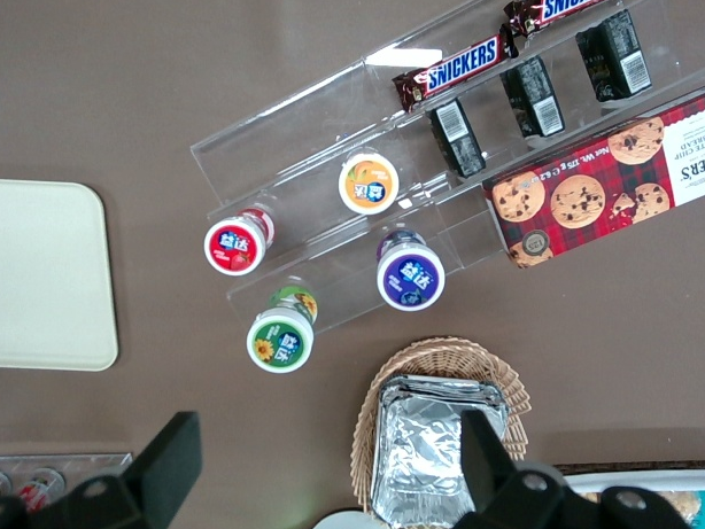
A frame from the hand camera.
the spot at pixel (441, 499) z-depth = 58 centimetres
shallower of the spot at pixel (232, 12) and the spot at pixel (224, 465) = The spot at pixel (232, 12)
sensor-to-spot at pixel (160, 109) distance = 54 centimetres
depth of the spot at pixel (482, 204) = 52 centimetres
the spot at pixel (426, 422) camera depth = 56 centimetres
